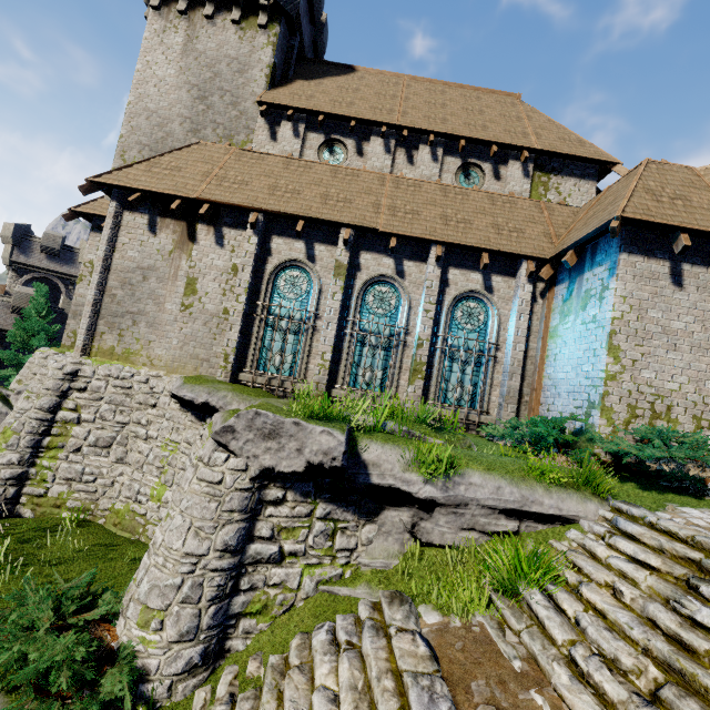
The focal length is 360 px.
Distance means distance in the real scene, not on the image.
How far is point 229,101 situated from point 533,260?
14.4 m

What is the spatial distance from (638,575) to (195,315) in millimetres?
12194

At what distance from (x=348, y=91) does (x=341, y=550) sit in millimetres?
18970

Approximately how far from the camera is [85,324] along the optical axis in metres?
11.4

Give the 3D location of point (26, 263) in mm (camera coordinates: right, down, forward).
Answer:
(-28839, -8024, 31125)

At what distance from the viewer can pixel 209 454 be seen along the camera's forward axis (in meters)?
6.20

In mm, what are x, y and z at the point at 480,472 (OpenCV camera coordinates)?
(2319, 2156, 6539)

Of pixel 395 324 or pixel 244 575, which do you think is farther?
pixel 395 324

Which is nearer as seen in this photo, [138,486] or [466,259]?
[138,486]

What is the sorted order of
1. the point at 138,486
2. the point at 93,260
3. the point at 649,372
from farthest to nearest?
the point at 93,260
the point at 138,486
the point at 649,372

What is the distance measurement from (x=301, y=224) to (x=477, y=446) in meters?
8.46

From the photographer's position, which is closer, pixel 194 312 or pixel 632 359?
pixel 632 359

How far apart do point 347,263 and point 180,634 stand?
9.69 m

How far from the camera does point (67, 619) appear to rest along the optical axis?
207 inches

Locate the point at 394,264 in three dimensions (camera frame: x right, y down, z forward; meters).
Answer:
(1.32, -3.03, 11.89)

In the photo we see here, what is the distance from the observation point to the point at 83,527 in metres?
9.45

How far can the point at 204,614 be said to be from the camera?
17.8ft

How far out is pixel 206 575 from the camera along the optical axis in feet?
18.2

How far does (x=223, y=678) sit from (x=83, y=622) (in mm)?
2308

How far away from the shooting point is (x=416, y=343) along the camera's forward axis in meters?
11.3

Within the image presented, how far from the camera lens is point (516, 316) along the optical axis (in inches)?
447

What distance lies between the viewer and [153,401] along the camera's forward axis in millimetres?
10773

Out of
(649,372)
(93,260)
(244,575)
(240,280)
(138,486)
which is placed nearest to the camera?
(244,575)
